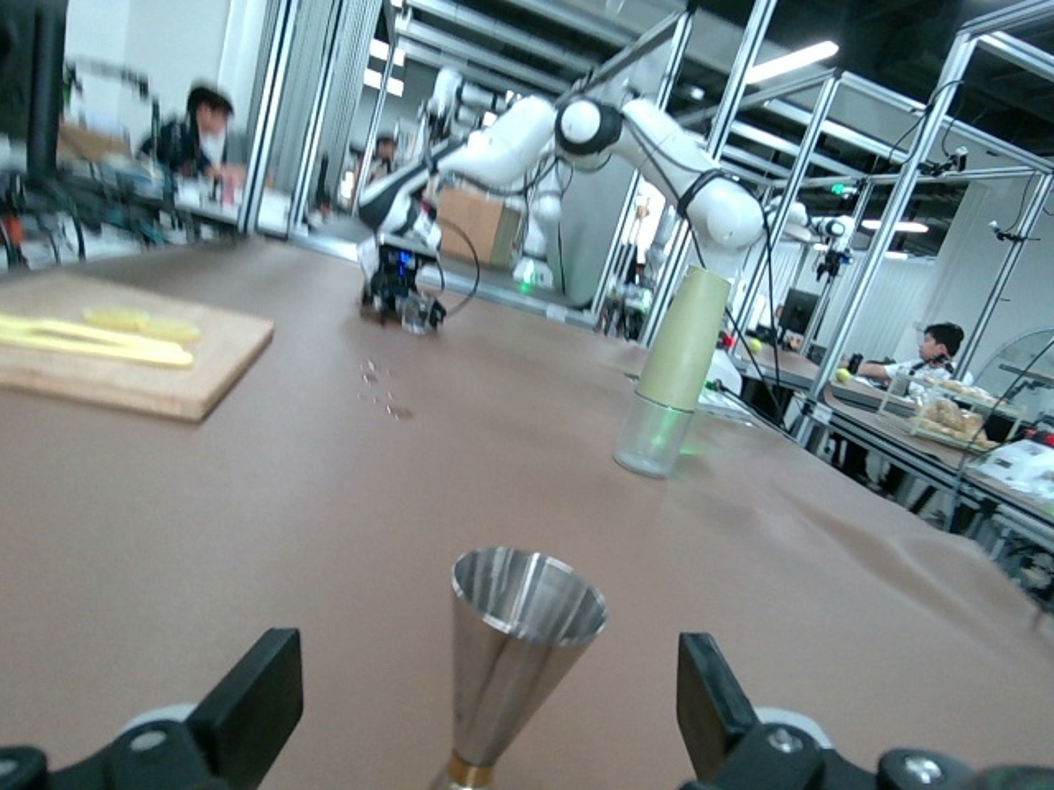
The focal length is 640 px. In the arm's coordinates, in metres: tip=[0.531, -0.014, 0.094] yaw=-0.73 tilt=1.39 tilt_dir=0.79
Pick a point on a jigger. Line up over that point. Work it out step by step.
Jigger: at (529, 616)
Where the gripper would land: (492, 642)
Error right in the image: about 0.011 m
Error up in the image: about 0.026 m
Image right, in the arm's axes = (cos(yaw), sin(yaw)) = (cos(-0.73), sin(-0.73)) = (0.745, -0.667)
Image up, in the arm's axes = (-sin(yaw), cos(yaw)) = (0.667, 0.745)
Move = error right * image right + error up * image up = 0.011 * (0.745, -0.667) + 0.026 * (0.667, 0.745) = (0.026, 0.012) m
Goal = tip + move = (0.531, -0.014) + (0.026, 0.012) = (0.557, -0.002) m
Length of the move = sqrt(0.026^2 + 0.012^2) = 0.029 m
Already lined up (within 0.02 m)? 0.029 >= 0.02, so no
